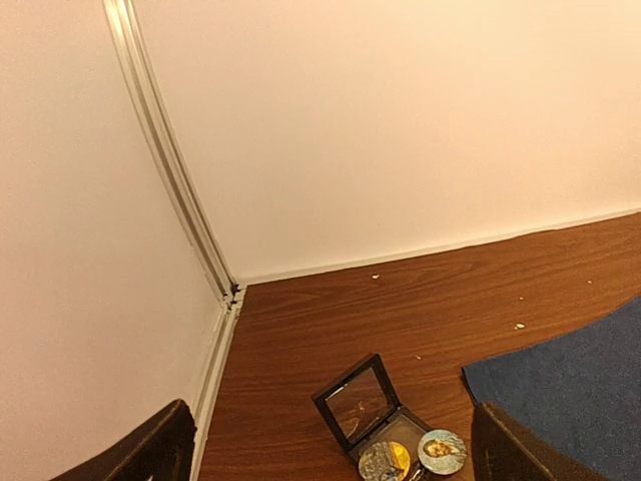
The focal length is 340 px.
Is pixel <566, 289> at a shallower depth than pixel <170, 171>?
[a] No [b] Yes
b
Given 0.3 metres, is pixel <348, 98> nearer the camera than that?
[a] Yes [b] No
b
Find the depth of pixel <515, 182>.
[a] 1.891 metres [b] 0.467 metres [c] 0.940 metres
b
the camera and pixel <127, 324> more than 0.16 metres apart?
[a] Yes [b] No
a
